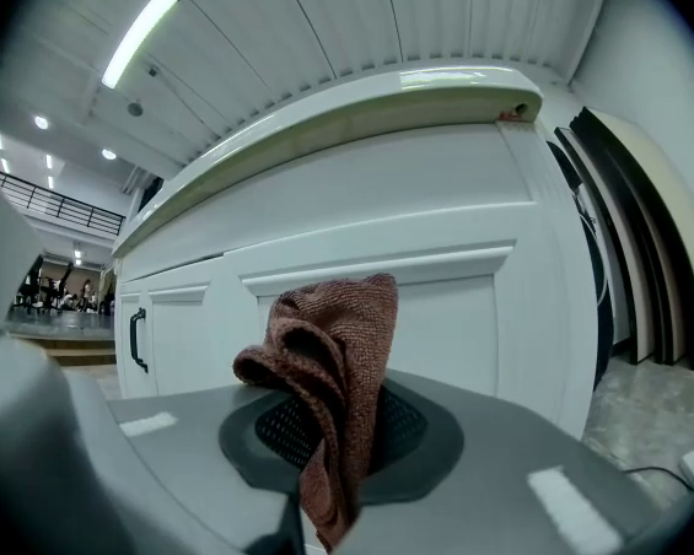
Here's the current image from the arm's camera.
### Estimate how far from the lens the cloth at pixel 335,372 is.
Maybe 7.7 centimeters.

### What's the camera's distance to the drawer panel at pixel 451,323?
Looks like 11.6 centimeters.

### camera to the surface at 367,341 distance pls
8.1 centimeters.

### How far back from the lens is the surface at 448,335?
It's roughly 11.6 centimeters from the lens.

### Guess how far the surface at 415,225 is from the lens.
Depth: 12.4 centimeters.

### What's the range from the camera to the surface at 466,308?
It's roughly 11.4 centimeters from the lens.

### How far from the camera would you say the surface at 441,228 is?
That's 11.8 centimeters.

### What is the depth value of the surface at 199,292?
That's 20.2 centimeters.

